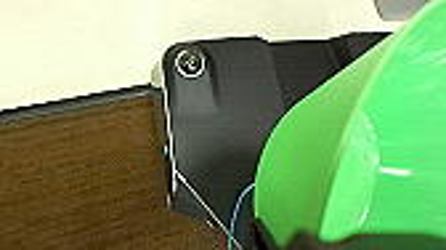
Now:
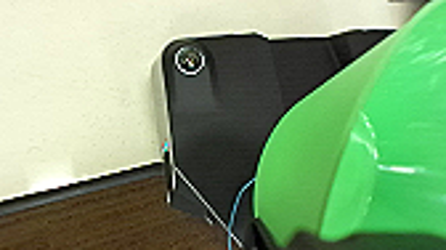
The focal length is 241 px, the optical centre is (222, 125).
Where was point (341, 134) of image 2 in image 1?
on the gripper
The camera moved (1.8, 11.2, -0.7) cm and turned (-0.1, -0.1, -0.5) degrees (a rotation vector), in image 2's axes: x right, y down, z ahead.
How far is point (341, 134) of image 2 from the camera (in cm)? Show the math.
Match in image 1: it moves with the camera, so can't triangulate
Depth ≈ 9.9 cm
